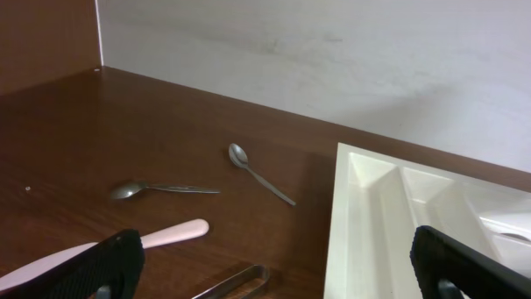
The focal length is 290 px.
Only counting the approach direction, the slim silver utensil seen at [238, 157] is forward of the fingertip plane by 12.0 inches.
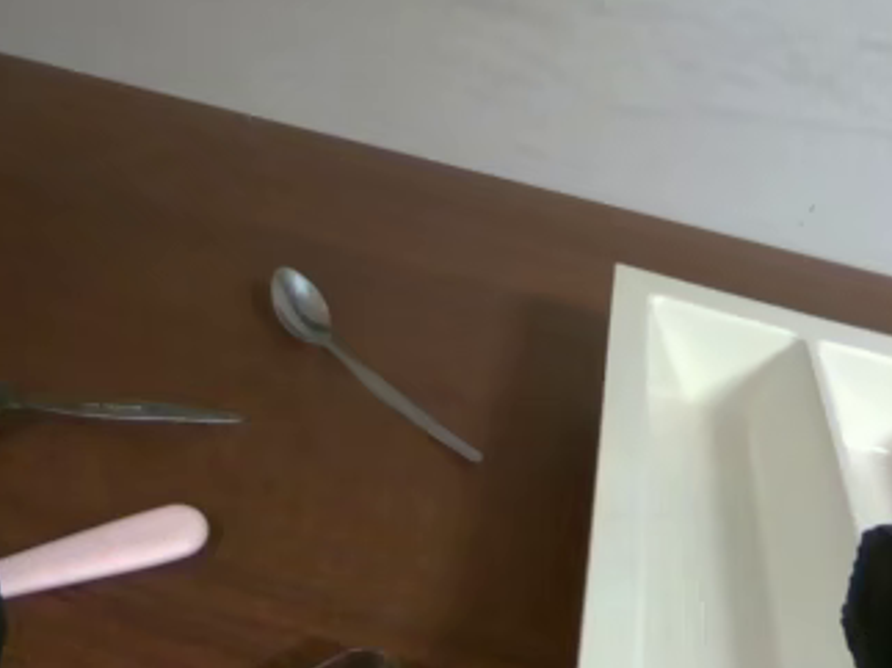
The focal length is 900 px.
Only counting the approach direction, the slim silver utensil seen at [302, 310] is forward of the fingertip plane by 12.3 inches.
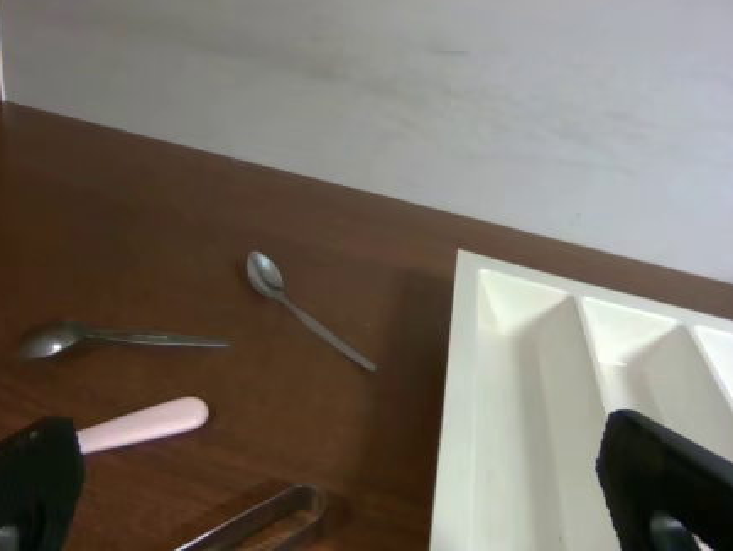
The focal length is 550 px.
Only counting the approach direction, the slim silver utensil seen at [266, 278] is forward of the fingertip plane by 12.0 inches.
